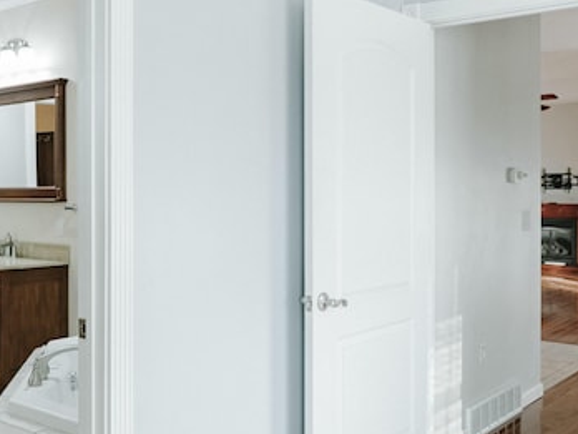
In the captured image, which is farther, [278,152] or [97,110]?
[278,152]

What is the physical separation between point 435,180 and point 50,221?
265cm

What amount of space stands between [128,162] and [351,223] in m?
1.02

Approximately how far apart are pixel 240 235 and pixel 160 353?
52 centimetres

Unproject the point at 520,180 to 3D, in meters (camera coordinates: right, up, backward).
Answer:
(1.41, 0.22, -4.99)

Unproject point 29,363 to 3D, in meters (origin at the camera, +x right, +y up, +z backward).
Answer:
(-1.05, -0.59, -3.06)

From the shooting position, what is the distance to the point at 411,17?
3372mm

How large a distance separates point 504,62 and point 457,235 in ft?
3.97

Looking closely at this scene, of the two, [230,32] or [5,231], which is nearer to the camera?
[230,32]

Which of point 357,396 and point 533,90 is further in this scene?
point 533,90

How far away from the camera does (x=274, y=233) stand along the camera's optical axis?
2.81 metres

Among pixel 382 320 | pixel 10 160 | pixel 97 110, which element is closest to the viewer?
pixel 97 110

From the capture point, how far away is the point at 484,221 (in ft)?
14.8

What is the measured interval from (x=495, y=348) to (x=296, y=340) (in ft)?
6.83

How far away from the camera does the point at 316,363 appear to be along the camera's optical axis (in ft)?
9.11

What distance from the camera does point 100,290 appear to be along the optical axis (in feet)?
7.05

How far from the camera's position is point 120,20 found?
84.3 inches

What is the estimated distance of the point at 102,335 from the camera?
2146 millimetres

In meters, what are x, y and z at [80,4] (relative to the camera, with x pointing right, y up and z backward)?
(-0.58, 0.60, -2.15)

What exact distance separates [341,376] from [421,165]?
1.01 meters

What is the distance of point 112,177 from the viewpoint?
2133 mm

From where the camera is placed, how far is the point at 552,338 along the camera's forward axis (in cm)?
744

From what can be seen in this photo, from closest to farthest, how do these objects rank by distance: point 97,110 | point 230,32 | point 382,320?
point 97,110 < point 230,32 < point 382,320
